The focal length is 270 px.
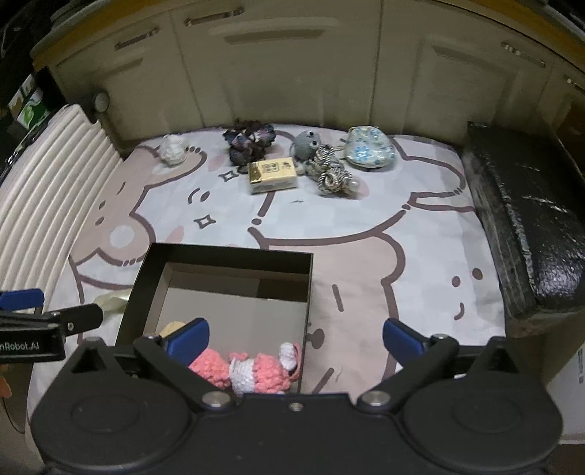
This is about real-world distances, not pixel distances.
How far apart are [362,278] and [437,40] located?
1.295ft

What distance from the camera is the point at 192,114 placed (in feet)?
1.598

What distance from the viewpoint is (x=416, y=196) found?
15.59 inches

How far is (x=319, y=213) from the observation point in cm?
38.4

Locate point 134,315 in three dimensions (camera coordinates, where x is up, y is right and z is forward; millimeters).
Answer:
(-69, -182, 259)

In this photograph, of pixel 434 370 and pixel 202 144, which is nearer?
pixel 434 370

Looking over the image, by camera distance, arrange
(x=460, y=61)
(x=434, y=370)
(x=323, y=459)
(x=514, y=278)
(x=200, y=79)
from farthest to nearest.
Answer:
(x=200, y=79) > (x=460, y=61) > (x=514, y=278) > (x=434, y=370) > (x=323, y=459)

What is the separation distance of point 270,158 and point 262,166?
56 millimetres

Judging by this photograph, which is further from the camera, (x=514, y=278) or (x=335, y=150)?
(x=335, y=150)

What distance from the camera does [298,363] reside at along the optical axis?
10.16 inches

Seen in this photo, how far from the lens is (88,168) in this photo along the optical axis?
0.424 metres

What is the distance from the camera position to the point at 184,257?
12.14 inches

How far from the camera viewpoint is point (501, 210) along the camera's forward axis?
0.308 meters

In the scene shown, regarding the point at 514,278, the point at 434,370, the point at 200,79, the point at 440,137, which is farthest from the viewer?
the point at 440,137

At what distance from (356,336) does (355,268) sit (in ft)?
0.283

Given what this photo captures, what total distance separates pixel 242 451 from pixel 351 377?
0.829 ft

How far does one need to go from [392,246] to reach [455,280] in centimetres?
9.8

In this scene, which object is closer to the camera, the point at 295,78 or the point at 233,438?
the point at 233,438

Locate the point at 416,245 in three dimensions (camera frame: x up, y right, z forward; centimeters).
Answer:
(1.0, 16.2, 35.0)

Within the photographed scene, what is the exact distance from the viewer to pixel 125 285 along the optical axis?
0.338 meters

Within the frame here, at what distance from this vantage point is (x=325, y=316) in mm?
303

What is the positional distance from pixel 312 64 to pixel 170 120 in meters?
0.328

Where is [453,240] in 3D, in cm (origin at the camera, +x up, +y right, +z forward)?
(1.8, 22.6, 35.2)
